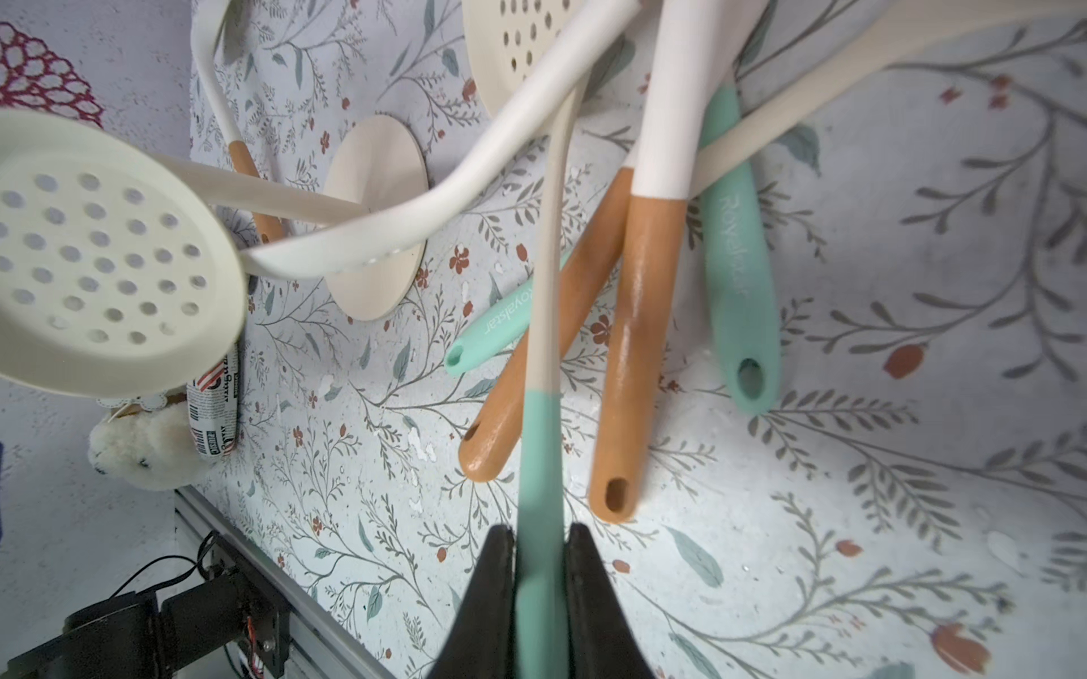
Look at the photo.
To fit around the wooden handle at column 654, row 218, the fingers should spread 0.8in.
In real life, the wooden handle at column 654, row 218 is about 4.5in long.
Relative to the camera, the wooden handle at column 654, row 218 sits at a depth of 5.1in.
